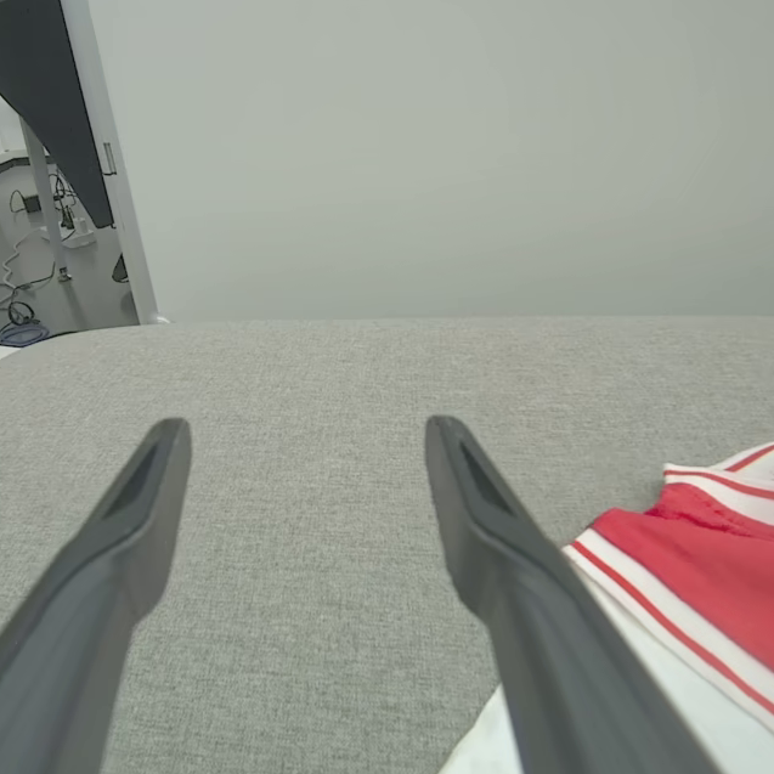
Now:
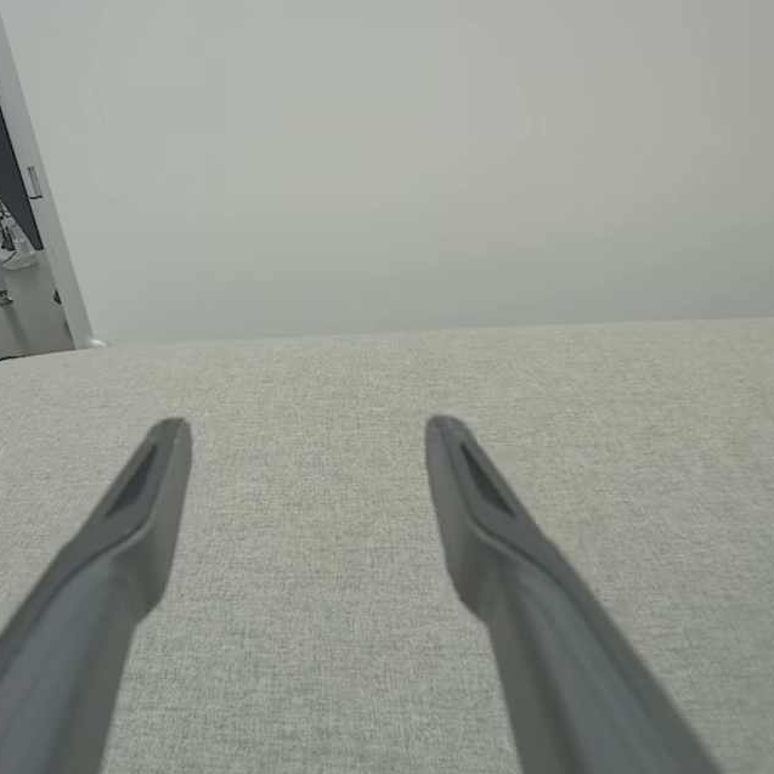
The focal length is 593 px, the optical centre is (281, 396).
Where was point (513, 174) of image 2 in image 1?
[598, 159]
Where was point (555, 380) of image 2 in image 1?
[651, 371]
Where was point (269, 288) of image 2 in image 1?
[336, 270]
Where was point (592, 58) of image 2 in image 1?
[691, 40]
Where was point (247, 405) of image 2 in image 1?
[329, 383]
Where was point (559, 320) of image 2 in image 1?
[636, 313]
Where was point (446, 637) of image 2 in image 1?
hidden
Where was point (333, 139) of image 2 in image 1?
[412, 119]
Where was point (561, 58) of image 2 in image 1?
[659, 39]
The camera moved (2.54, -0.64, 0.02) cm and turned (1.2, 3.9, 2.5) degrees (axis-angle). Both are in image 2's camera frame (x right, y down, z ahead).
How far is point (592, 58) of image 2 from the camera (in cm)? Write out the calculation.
In image 1: (691, 40)
Lens distortion: too large to triangulate
Depth by eye ≈ 52.8 cm
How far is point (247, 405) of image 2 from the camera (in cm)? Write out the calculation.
In image 1: (329, 383)
Lens distortion: small
Without the rotation = (329, 383) rotated by (-1.2, -3.9, -2.5) degrees = (288, 394)
Shift in x = 288 - 247 = 41 px
Pixels from centre = 288 - 281 = 7 px
Depth = (focal length * move right - pixels from centre * move ahead) / shift = (593 * 2.54 - 7 * 0.02) / 41 = (1506.22 - 0.14) / 41 = 1506.08 / 41 = 36.7 cm
